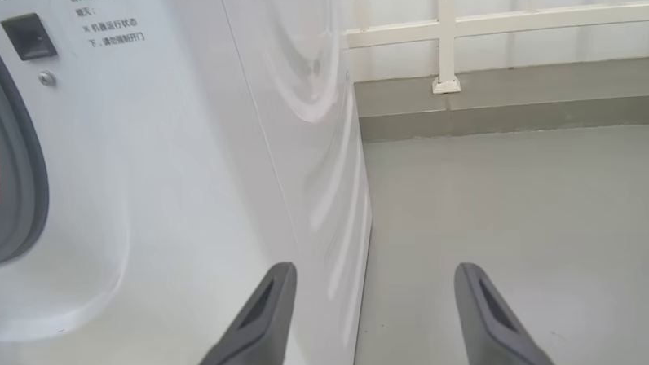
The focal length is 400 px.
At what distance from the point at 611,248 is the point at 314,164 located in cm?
57.3

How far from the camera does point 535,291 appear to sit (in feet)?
1.962

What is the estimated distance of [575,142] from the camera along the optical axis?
3.131 ft

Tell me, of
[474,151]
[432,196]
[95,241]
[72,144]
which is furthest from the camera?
[474,151]

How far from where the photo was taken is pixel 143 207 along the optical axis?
0.272 m

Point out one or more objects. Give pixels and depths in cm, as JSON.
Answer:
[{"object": "white railing", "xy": [574, 10], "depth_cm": 102.5}]

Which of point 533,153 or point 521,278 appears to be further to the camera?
point 533,153

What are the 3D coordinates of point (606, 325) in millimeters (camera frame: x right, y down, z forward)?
(407, 204, 517)

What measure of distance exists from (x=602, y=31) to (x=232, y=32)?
128.6 cm

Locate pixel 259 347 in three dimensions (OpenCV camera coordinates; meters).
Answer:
(-0.013, 0.033, 0.077)

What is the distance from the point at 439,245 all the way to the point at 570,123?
22.16 inches

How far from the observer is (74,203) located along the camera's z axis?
31.0 centimetres

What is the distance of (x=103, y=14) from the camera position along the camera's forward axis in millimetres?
209

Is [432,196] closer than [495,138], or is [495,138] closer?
[432,196]

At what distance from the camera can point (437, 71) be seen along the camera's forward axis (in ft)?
4.059

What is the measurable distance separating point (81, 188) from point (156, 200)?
73 mm

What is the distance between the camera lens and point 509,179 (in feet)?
2.873

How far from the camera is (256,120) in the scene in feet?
0.918
